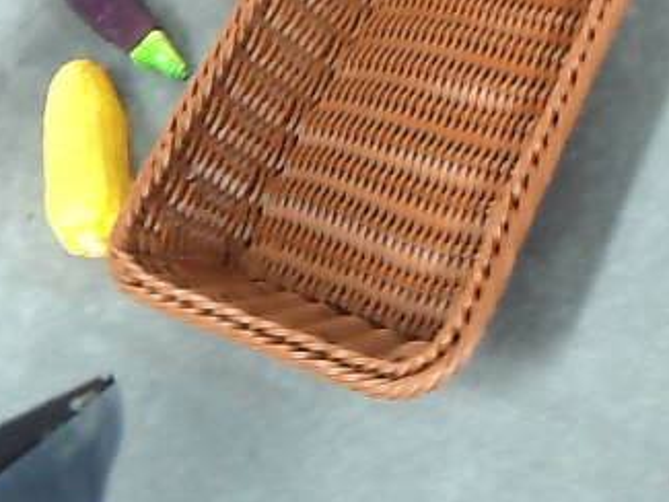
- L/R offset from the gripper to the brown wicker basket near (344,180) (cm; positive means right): -5.9
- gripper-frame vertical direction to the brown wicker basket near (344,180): down
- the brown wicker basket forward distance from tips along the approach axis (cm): 33.0
